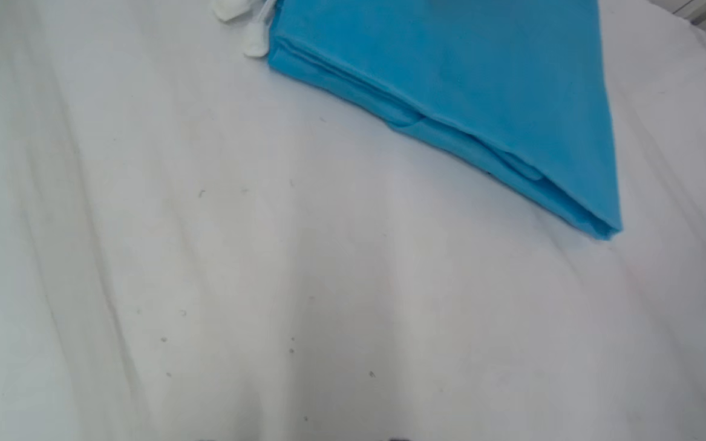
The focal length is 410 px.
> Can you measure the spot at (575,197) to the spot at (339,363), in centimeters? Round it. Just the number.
17
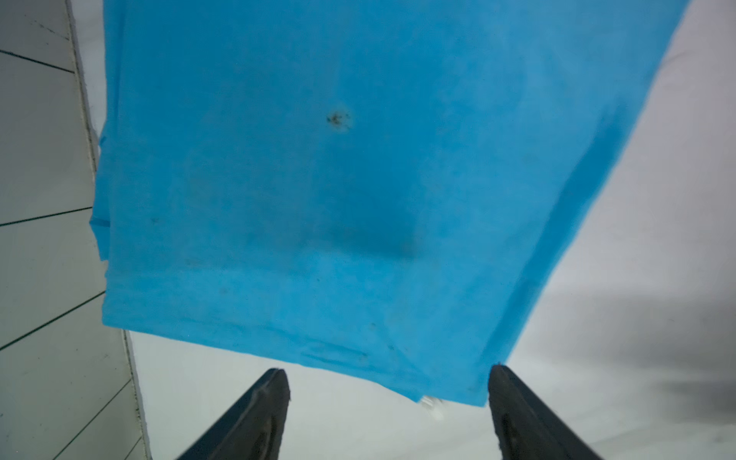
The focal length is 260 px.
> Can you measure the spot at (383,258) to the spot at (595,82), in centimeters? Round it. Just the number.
13
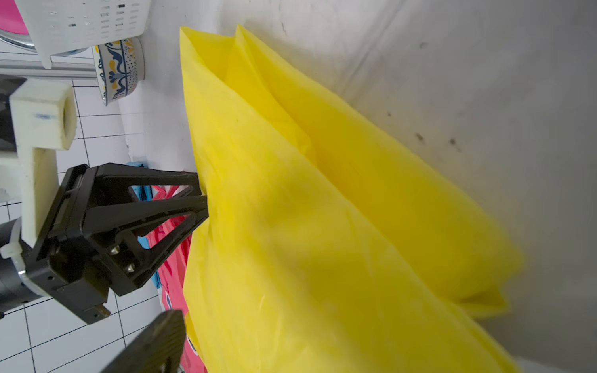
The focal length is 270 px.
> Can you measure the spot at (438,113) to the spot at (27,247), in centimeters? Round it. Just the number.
22
